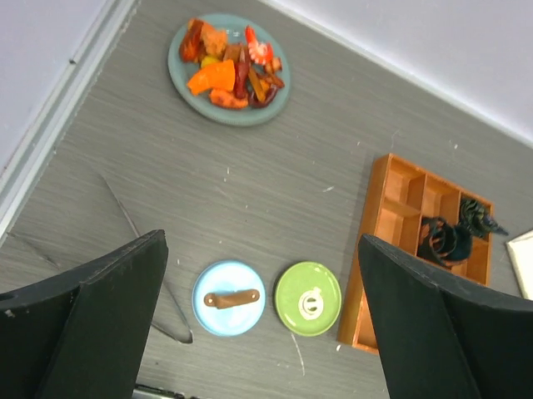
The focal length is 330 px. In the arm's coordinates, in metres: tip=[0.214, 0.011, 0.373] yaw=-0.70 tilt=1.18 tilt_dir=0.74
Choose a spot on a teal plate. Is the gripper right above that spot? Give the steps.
Teal plate: at (248, 116)
Spot straight below the gripper: (185, 274)
Offset right in the picture ~ 0.081 m
Offset up in the picture ~ 0.263 m
Picture right, in the arm's axes = (cos(yaw), sin(yaw)) = (cos(-0.70), sin(-0.70)) = (0.765, -0.644)
Picture up, in the arm's axes = (-sin(yaw), cos(yaw)) = (0.644, 0.765)
Move = offset right * picture right + offset up * picture up = 0.081 * (0.765, -0.644) + 0.263 * (0.644, 0.765) = (0.231, 0.149) m
New position = tip + move = (0.214, 0.011) + (0.231, 0.149) = (0.445, 0.160) m
Distance to move = sqrt(0.231**2 + 0.149**2) = 0.275 m
Lined up (within 0.02 m)? 0.275 >= 0.02, so no
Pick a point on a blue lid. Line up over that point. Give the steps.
Blue lid: at (225, 278)
Spot straight below the gripper: (185, 274)
Offset right in the picture ~ 0.055 m
Offset up in the picture ~ -0.005 m
Picture right, in the arm's axes = (cos(yaw), sin(yaw)) = (cos(-0.70), sin(-0.70)) = (0.765, -0.644)
Picture up, in the arm's axes = (-sin(yaw), cos(yaw)) = (0.644, 0.765)
Move = offset right * picture right + offset up * picture up = 0.055 * (0.765, -0.644) + (-0.005) * (0.644, 0.765) = (0.039, -0.039) m
New position = tip + move = (0.214, 0.011) + (0.039, -0.039) = (0.253, -0.028) m
Distance to move = sqrt(0.039**2 + (-0.039)**2) = 0.055 m
Lined up before moving (within 0.02 m)? 0.055 >= 0.02, so no
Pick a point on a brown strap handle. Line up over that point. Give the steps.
Brown strap handle: at (239, 298)
Spot straight below the gripper: (185, 274)
Offset right in the picture ~ 0.075 m
Offset up in the picture ~ -0.033 m
Picture right, in the arm's axes = (cos(yaw), sin(yaw)) = (cos(-0.70), sin(-0.70)) = (0.765, -0.644)
Picture up, in the arm's axes = (-sin(yaw), cos(yaw)) = (0.644, 0.765)
Move = offset right * picture right + offset up * picture up = 0.075 * (0.765, -0.644) + (-0.033) * (0.644, 0.765) = (0.036, -0.074) m
New position = tip + move = (0.214, 0.011) + (0.036, -0.074) = (0.250, -0.063) m
Distance to move = sqrt(0.036**2 + (-0.074)**2) = 0.082 m
Lined up before moving (within 0.02 m)? 0.082 >= 0.02, so no
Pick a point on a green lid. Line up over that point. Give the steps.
Green lid: at (308, 290)
Spot straight below the gripper: (185, 274)
Offset right in the picture ~ 0.195 m
Offset up in the picture ~ -0.020 m
Picture right, in the arm's axes = (cos(yaw), sin(yaw)) = (cos(-0.70), sin(-0.70)) = (0.765, -0.644)
Picture up, in the arm's axes = (-sin(yaw), cos(yaw)) = (0.644, 0.765)
Move = offset right * picture right + offset up * picture up = 0.195 * (0.765, -0.644) + (-0.020) * (0.644, 0.765) = (0.136, -0.141) m
New position = tip + move = (0.214, 0.011) + (0.136, -0.141) = (0.350, -0.130) m
Distance to move = sqrt(0.136**2 + (-0.141)**2) = 0.196 m
Lined up before moving (within 0.02 m)? 0.196 >= 0.02, so no
